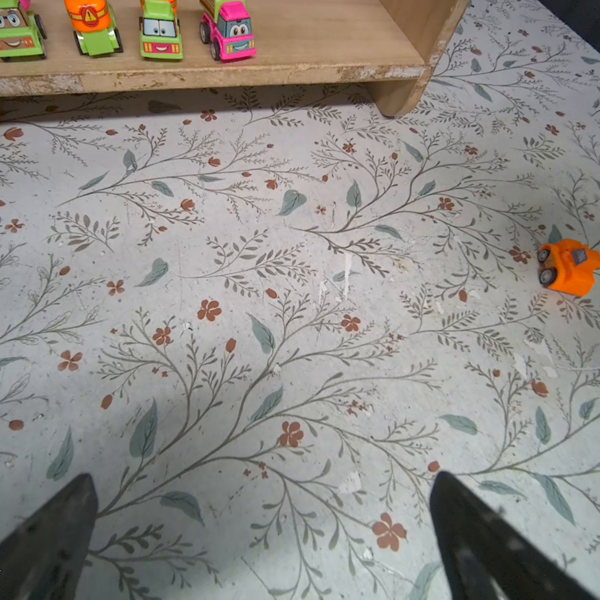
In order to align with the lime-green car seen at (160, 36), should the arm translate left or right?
left
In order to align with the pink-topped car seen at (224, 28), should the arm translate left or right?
left
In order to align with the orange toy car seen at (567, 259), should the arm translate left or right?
right
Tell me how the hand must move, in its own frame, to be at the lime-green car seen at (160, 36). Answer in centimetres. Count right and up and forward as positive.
(-6.9, 13.7, 23.1)
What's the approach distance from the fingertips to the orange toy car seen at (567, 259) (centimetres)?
19.9
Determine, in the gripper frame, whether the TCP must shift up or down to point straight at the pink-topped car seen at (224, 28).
up
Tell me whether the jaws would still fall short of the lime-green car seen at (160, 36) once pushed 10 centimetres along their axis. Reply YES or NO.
YES
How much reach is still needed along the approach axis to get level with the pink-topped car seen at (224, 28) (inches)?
9.4
